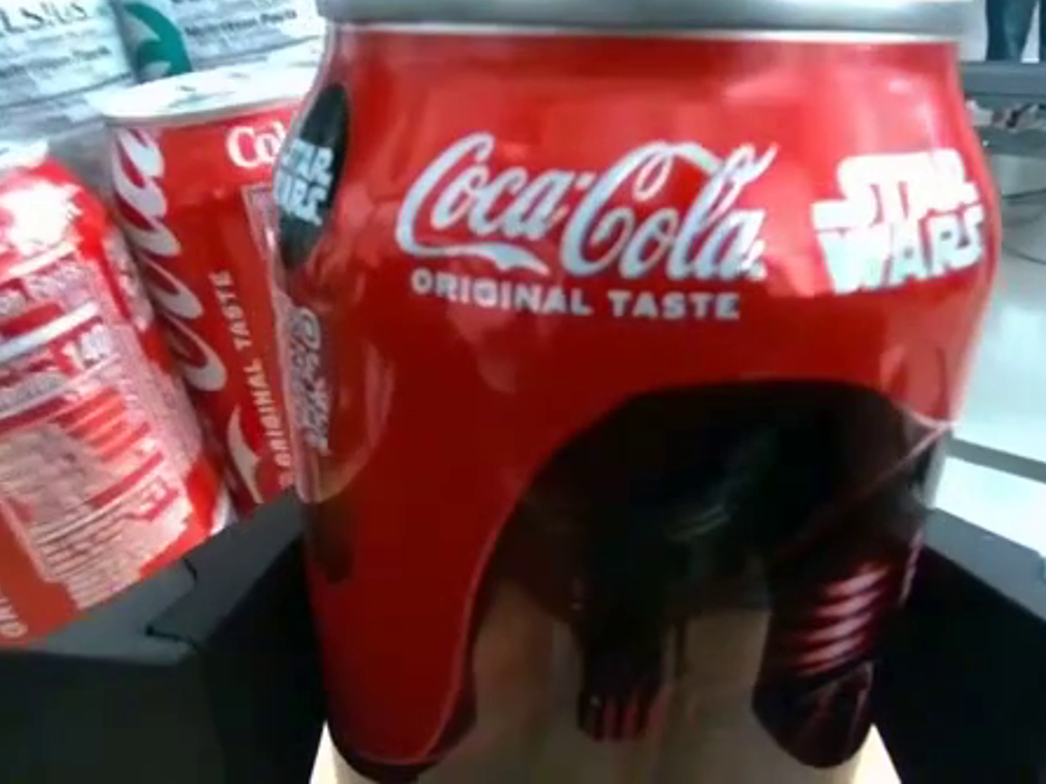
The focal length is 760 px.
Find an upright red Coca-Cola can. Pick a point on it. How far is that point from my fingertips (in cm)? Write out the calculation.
Where the fingertips would meet: pixel (601, 492), depth ≈ 10.9 cm
Upright red Coca-Cola can: pixel (621, 342), depth ≈ 5.9 cm
Ahead = object depth − fingertip depth = 5.9 − 10.9 = -5.0 cm
Right of the fingertips ≈ -0.3 cm
Down from the fingertips ≈ -2.0 cm
Distance = √(ahead² + right² + down²) = √((-5.0)² + (-0.3)² + (-2.0)²) = 5.4 cm
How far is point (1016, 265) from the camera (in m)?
2.272
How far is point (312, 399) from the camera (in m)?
0.071
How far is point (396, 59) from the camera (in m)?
0.061
